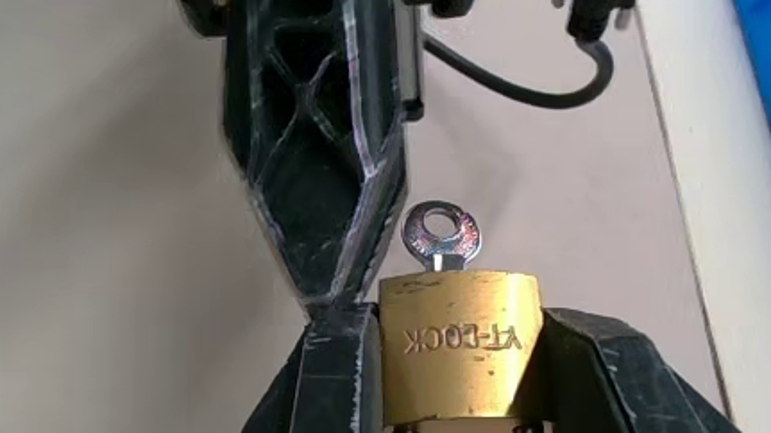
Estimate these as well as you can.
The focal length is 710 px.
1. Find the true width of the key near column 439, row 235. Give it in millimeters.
roughly 13 mm
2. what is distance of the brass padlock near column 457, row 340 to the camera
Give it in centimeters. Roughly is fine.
The camera is 10 cm from the brass padlock near column 457, row 340.
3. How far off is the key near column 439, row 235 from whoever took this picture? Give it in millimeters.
Depth: 118 mm.
